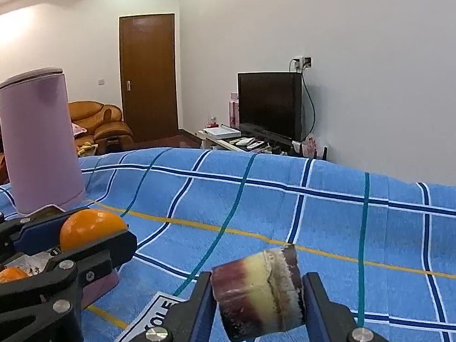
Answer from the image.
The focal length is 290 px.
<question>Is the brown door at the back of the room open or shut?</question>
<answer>Shut</answer>
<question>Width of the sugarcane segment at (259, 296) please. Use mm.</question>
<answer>Around 33 millimeters</answer>
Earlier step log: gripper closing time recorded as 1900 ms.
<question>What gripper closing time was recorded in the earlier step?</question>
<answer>1900 ms</answer>
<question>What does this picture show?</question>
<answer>A black gripper holds a short maroon and cream piece above a blue checked cloth, with a room behind it.</answer>
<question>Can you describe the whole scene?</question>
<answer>In the foreground, black gripper jaws hold a chunky maroon and cream piece over a blue cloth with white, navy, green and yellow lines. An orange round fruit and a tall pinkish container are at the left. Behind them is a white-walled room with a brown door, a brown leather seat and a dark television.</answer>
